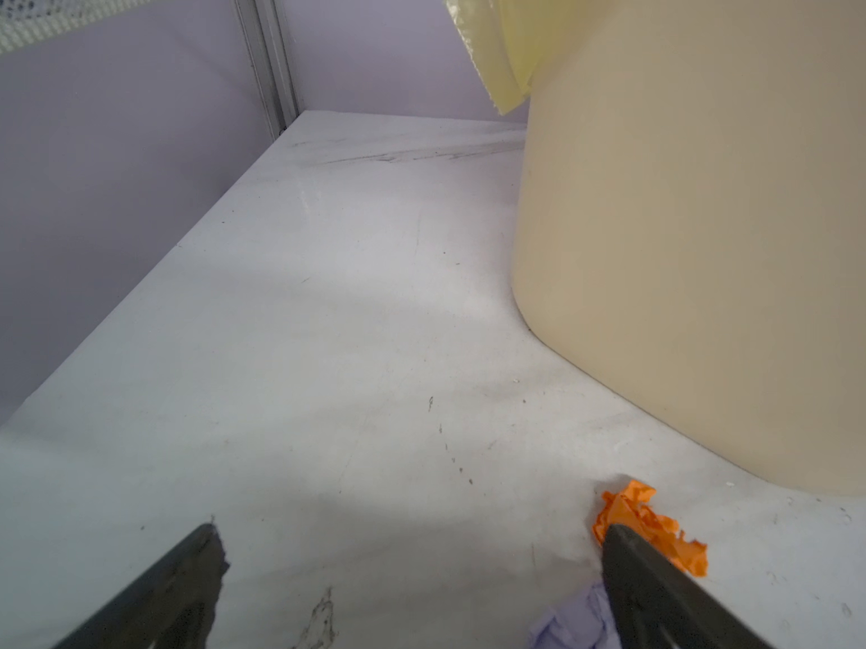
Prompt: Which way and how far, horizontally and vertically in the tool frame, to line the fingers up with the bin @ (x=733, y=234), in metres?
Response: Move the gripper 0.087 metres right and 0.064 metres up.

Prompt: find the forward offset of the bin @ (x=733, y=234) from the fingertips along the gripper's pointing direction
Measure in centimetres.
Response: Looks like 4.1 centimetres.

